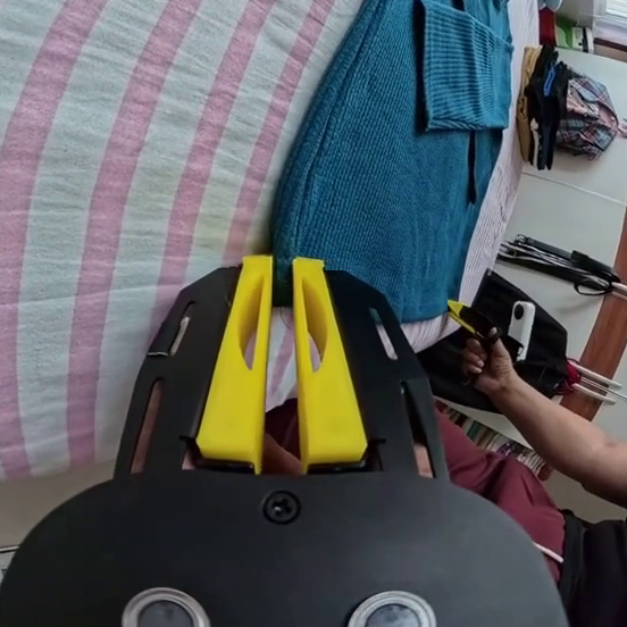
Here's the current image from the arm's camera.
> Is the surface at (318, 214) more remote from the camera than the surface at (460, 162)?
no
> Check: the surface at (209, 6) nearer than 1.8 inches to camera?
no
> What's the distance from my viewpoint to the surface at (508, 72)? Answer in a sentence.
The surface at (508, 72) sits about 20.9 inches away.
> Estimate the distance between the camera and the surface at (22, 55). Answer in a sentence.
Its depth is about 2.1 inches.
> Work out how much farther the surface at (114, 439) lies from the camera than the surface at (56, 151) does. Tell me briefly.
Roughly 3.0 inches farther from the camera.
